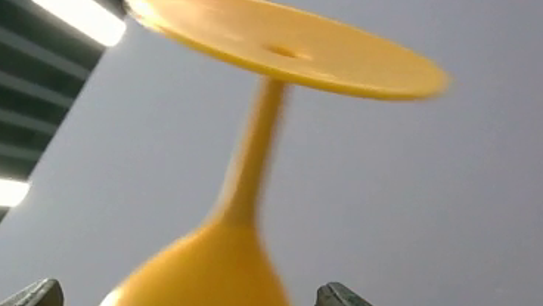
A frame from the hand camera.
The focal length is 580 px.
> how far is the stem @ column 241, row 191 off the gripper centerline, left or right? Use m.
right: 0.011
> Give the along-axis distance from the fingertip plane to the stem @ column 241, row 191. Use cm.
2.2
